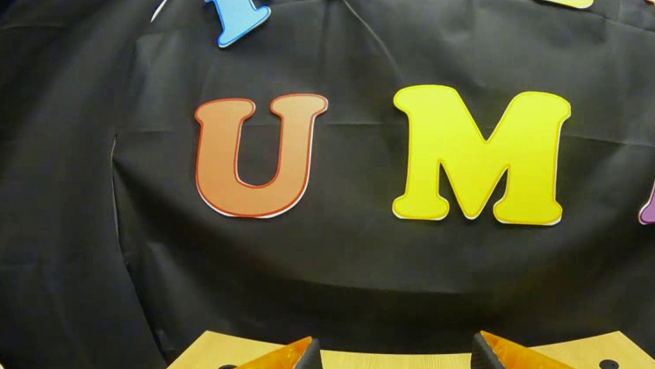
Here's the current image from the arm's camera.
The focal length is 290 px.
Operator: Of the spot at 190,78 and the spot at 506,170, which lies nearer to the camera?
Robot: the spot at 506,170
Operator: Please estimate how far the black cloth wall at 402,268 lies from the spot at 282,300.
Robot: 261 mm
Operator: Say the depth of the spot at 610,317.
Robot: 349 mm
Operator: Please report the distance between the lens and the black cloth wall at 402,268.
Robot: 478 mm
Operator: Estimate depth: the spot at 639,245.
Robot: 326 mm
